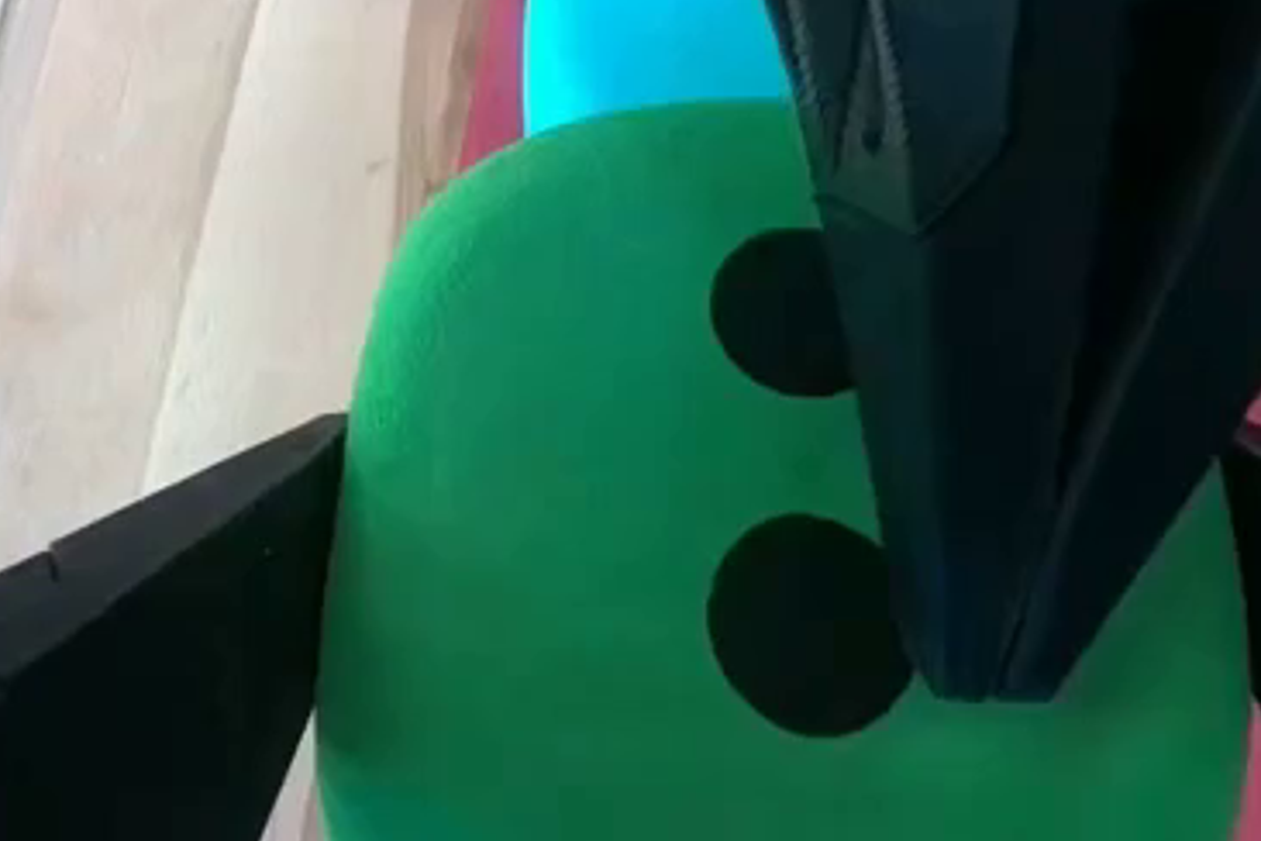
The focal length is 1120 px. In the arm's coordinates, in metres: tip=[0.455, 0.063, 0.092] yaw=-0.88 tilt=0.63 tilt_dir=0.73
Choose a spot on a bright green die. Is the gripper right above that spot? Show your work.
Bright green die: pixel (773, 529)
Where the gripper would land: (780, 451)
Offset right in the picture ≈ -0.002 m
Offset up in the picture ≈ -0.009 m
Picture right, in the arm's axes = (cos(yaw), sin(yaw)) = (cos(-0.88), sin(-0.88)) = (0.637, -0.771)
Picture up, in the arm's axes = (-sin(yaw), cos(yaw)) = (0.771, 0.637)
Move = offset right × picture right + offset up × picture up = -0.002 × (0.637, -0.771) + (-0.009) × (0.771, 0.637) = (-0.008, -0.004) m
Goal = tip + move = (0.455, 0.063) + (-0.008, -0.004) = (0.447, 0.059) m
Distance to move = √((-0.008)² + (-0.004)²) = 0.009 m
Lined up (within 0.02 m)? 0.009 < 0.02, so yes
